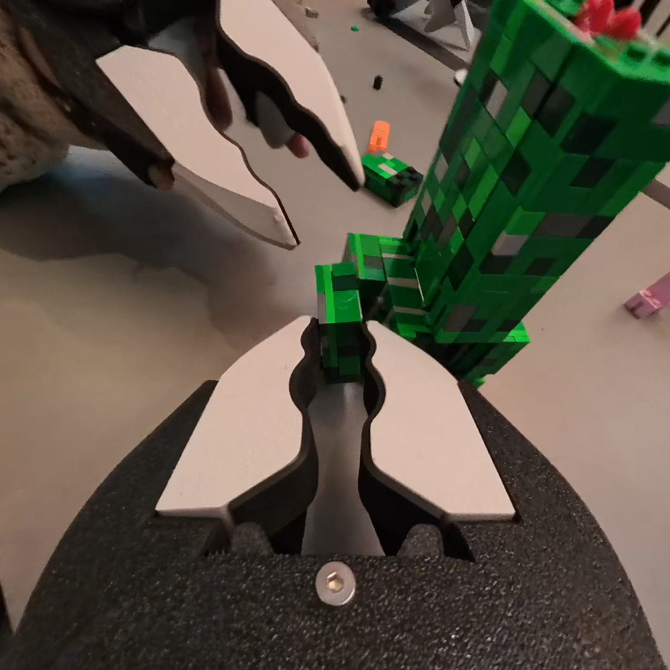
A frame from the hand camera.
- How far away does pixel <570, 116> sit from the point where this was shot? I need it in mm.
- 82 millimeters.
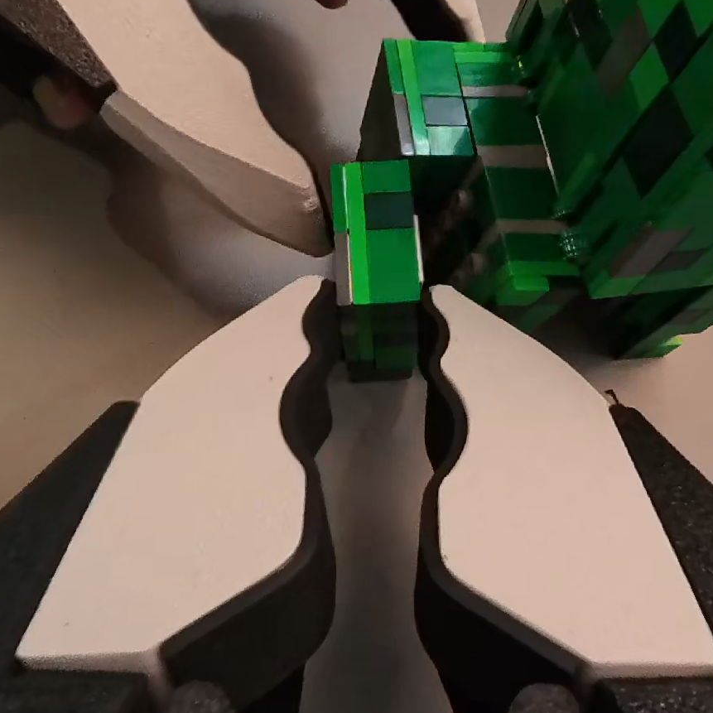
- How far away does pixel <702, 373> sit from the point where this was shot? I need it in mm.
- 186 millimeters.
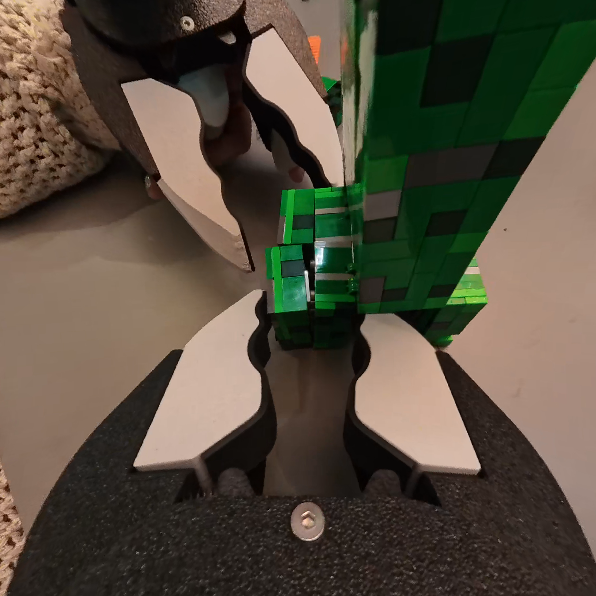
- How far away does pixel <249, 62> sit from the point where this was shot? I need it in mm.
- 147 millimeters.
